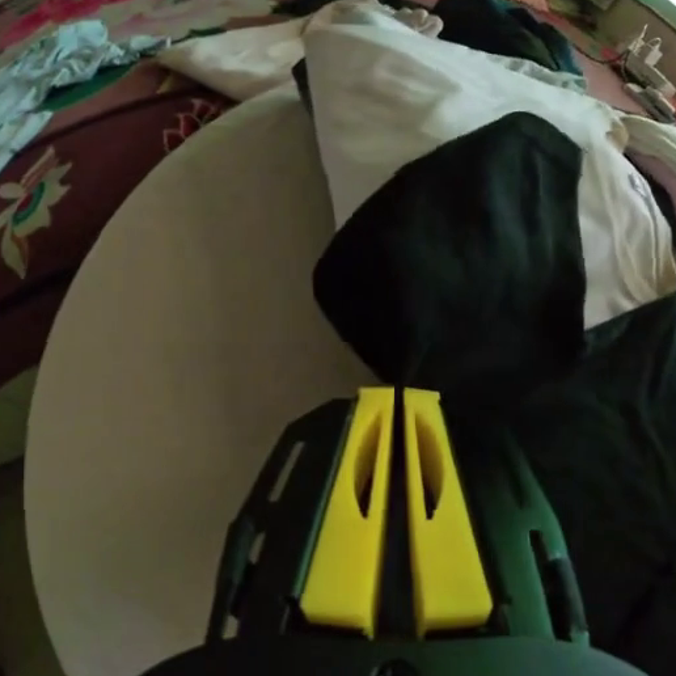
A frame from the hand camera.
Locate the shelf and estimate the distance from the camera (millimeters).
Shelf not visible

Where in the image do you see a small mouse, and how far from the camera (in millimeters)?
Not in the image

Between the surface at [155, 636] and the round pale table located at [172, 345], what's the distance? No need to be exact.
Roughly 187 millimetres

